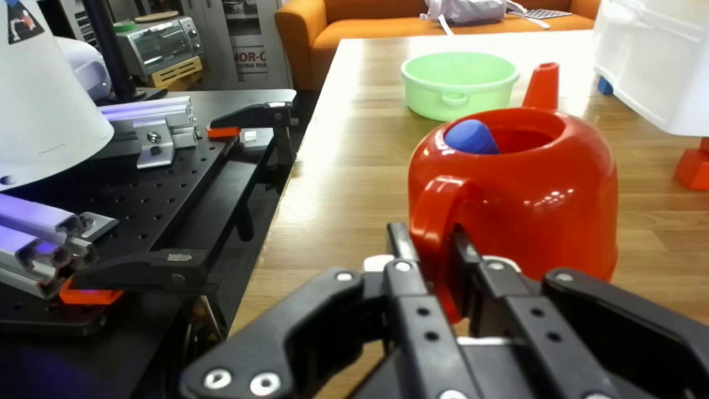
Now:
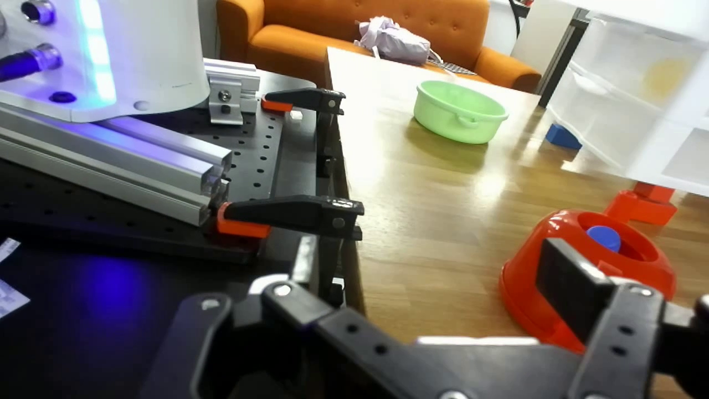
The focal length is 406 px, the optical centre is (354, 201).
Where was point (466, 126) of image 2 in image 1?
[450, 104]
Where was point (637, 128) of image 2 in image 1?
[676, 62]
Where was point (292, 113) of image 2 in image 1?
[245, 135]
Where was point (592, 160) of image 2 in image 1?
hidden
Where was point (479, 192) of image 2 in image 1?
hidden
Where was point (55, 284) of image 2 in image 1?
out of view
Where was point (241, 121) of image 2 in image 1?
[170, 159]
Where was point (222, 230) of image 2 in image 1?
[66, 301]
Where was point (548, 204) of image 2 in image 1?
hidden
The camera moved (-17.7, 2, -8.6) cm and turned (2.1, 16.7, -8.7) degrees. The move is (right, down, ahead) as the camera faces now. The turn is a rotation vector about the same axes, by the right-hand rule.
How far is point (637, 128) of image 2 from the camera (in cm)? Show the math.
Same point in image 1: (676, 62)
Lens distortion: small
Without the rotation = (676, 62) rotated by (-2.1, -16.7, 8.7) degrees = (527, 133)
Disparity in x = 527 − 637 = -110 px
Pixels from centre = 527 − 354 = 173 px
Depth = (focal length × move right − pixels from centre × move ahead) ÷ disparity = (406 × (-17.7) − 173 × (-8.6)) ÷ (-110) = (-7186.2 − (-1487.8)) ÷ (-110) = -5698.4 ÷ (-110) = 51.8 cm
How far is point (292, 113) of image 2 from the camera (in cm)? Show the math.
Same point in image 1: (245, 135)
Lens distortion: small
Without the rotation = (245, 135) rotated by (-2.1, -16.7, 8.7) degrees = (117, 115)
Disparity in x = 117 − 292 = -175 px
Pixels from centre = 117 − 354 = -237 px
Depth = (focal length × move right − pixels from centre × move ahead) ÷ disparity = (406 × (-17.7) − (-237) × (-8.6)) ÷ (-175) = (-7186.2 − 2038.2) ÷ (-175) = -9224.4 ÷ (-175) = 52.7 cm
